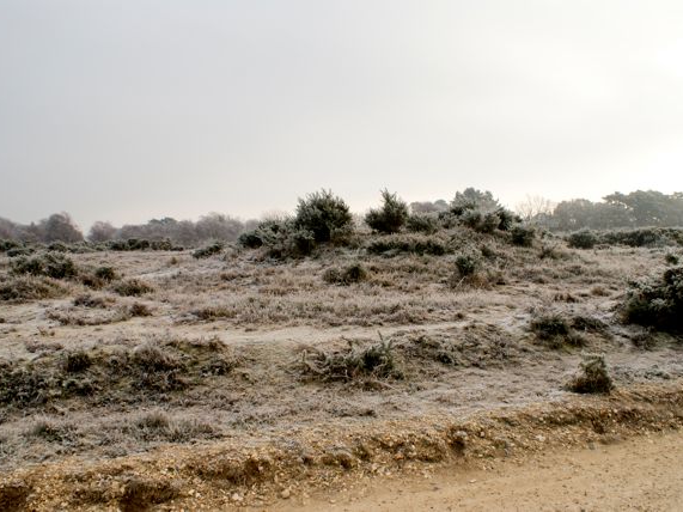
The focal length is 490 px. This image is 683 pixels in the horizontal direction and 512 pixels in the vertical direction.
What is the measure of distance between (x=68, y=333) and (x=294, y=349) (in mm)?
4335

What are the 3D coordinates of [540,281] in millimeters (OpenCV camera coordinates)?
(5875, 762, 14466)

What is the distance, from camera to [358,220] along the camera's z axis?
67.7 feet

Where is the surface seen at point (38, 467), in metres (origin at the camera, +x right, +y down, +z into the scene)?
(-2.98, 2.08, 4.93)

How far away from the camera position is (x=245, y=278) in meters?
15.3

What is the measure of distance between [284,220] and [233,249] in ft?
7.62

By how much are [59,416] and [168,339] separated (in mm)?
1956

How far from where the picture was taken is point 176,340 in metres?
7.78

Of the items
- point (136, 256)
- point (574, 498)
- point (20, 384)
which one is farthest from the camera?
point (136, 256)

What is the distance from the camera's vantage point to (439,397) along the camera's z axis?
6571mm

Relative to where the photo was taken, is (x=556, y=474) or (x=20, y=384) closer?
(x=556, y=474)

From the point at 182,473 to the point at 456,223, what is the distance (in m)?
16.9

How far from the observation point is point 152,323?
1001 centimetres

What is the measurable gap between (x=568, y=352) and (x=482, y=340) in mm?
1506

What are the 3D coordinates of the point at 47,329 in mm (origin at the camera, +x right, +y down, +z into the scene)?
(-5384, 1348, 9146)

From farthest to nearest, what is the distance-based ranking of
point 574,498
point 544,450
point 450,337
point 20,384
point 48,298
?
1. point 48,298
2. point 450,337
3. point 20,384
4. point 544,450
5. point 574,498

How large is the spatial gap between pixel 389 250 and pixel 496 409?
1102 cm

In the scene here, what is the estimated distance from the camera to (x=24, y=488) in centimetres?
464

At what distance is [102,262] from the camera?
20981mm

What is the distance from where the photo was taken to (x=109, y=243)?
3199 centimetres

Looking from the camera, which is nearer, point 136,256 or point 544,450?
point 544,450

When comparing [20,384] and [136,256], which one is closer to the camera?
[20,384]

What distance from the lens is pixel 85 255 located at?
1006 inches
